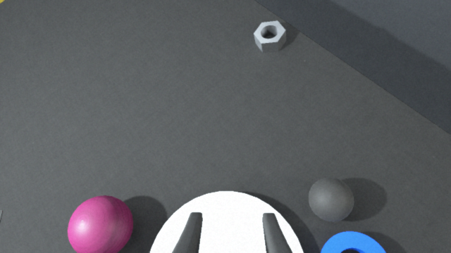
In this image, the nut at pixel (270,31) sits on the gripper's right.
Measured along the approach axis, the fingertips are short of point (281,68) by 28.4 centimetres.
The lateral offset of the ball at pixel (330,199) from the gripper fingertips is 9.2 centimetres right.
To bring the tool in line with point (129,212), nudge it left.
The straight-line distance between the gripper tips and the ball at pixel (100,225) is 20.5 centimetres.
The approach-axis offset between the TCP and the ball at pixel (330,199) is 11.7 centimetres.
